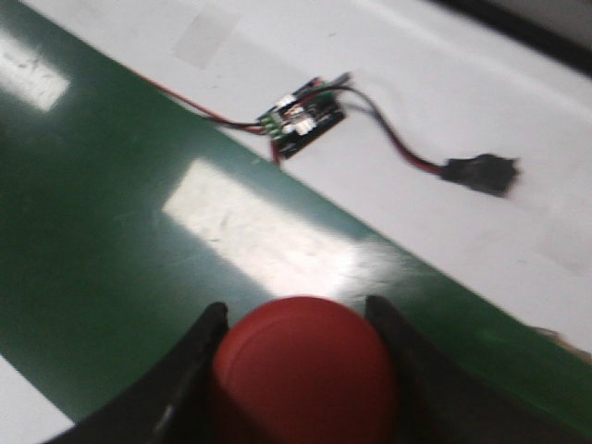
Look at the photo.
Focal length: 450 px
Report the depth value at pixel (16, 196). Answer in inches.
The depth is 9 in.

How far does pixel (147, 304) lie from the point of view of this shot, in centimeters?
Somewhere near 22 cm.

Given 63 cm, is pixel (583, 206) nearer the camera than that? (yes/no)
Yes.

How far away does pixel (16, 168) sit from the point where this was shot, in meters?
Estimated at 0.24 m.

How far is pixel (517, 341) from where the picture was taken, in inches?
Its depth is about 7 in.

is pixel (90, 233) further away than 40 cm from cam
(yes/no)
No.

